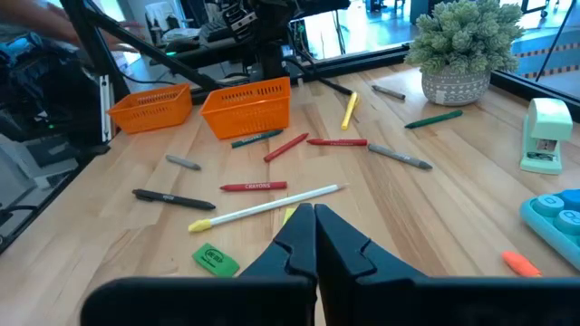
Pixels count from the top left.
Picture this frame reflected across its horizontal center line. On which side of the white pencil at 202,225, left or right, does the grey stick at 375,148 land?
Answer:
right
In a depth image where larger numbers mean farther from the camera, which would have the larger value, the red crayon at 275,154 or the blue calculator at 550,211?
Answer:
the red crayon
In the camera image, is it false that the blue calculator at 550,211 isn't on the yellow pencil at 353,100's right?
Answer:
yes
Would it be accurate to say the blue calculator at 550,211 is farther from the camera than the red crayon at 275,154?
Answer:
no
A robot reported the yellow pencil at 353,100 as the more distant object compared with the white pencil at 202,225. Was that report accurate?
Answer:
yes
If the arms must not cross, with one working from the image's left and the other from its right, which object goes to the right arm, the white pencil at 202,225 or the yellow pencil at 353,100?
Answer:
the yellow pencil
